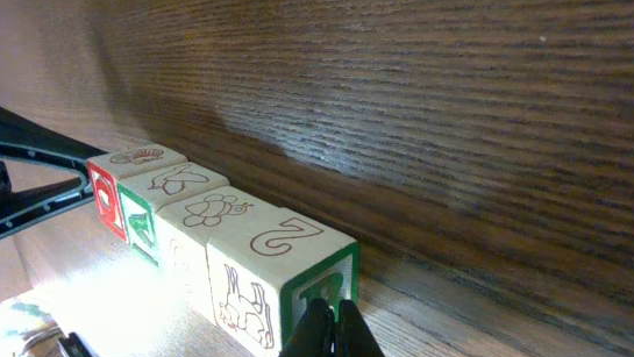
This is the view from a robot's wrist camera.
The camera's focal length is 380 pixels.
Prompt: In terms of distance to the camera, which is greater: pixel (x=562, y=277) or pixel (x=77, y=72)? Answer in a sentence.
Response: Pixel (x=77, y=72) is the farther one.

Prompt: Quick one: depth of pixel (x=44, y=295)? Tell me briefly.
Response: 678 mm, roughly.

Prompt: Say the depth of pixel (x=588, y=205). Answer in a sentence.
Response: That's 64 mm.

